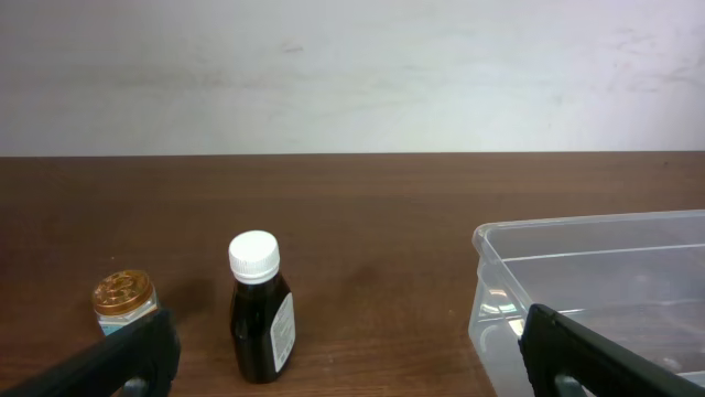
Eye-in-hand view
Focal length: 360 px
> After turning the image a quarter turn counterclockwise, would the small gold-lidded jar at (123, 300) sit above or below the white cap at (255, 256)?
below
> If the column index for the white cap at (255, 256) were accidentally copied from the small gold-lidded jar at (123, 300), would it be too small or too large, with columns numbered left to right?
too small
